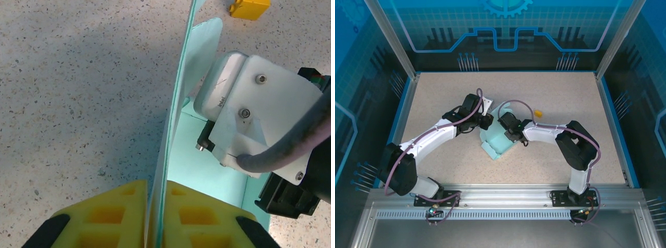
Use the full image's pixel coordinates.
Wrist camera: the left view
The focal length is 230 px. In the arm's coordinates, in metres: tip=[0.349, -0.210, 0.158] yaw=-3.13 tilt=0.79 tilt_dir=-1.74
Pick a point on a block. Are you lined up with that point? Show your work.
Block: pixel (250, 5)
Spot straight below the gripper: (127, 184)
Error right in the picture ≈ 0.147 m
Error up in the picture ≈ 0.218 m
Picture right, in the arm's axes = (cos(yaw), sin(yaw)) = (cos(-3.13), sin(-3.13)) = (-1.000, -0.012)
Picture up, in the arm's axes = (-sin(yaw), cos(yaw)) = (0.012, -1.000)
Move = error right * picture right + error up * picture up = 0.147 * (-1.000, -0.012) + 0.218 * (0.012, -1.000) = (-0.144, -0.220) m
Goal = tip + move = (0.349, -0.210) + (-0.144, -0.220) = (0.205, -0.430) m
Distance to move = sqrt((-0.144)^2 + (-0.220)^2) = 0.263 m
Lined up (within 0.02 m)? 0.263 >= 0.02, so no
